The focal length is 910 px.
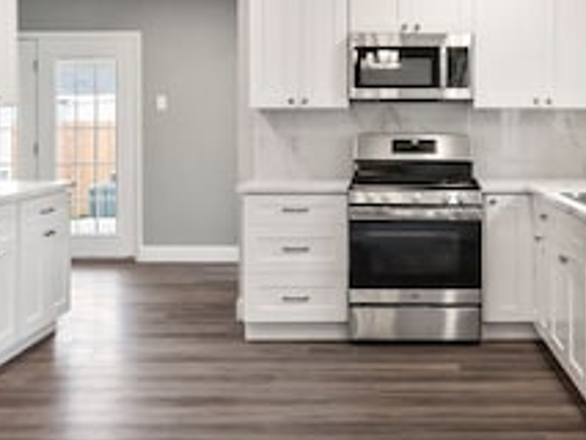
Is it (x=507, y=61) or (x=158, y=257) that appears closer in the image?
(x=507, y=61)

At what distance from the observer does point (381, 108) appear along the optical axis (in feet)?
18.4

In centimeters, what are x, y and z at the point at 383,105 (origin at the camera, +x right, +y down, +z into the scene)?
(58, -72, 561)

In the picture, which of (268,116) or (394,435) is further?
(268,116)

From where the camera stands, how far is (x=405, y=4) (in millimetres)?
5268

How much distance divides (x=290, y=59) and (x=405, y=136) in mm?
845

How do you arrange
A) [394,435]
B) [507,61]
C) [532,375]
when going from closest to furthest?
[394,435], [532,375], [507,61]

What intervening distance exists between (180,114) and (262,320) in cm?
336

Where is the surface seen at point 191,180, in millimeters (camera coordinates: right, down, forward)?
(-868, -366, 8127)

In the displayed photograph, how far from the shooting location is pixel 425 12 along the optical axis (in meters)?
5.26

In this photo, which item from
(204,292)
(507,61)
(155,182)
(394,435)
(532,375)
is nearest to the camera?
(394,435)

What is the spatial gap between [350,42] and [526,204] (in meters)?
1.39

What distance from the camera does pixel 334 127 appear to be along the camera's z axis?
5702 mm

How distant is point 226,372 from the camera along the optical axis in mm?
4607

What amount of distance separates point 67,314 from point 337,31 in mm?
2491

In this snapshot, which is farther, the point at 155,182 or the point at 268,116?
the point at 155,182

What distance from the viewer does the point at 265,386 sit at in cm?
434

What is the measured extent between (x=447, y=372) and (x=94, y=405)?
1.64 meters

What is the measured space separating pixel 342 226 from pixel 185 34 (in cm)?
356

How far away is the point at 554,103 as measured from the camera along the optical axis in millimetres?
5259

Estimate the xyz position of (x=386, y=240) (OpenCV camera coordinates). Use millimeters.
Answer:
(525, 109, 4985)

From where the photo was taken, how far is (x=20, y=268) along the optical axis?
4.89 meters

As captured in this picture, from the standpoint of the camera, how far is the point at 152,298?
21.5 ft
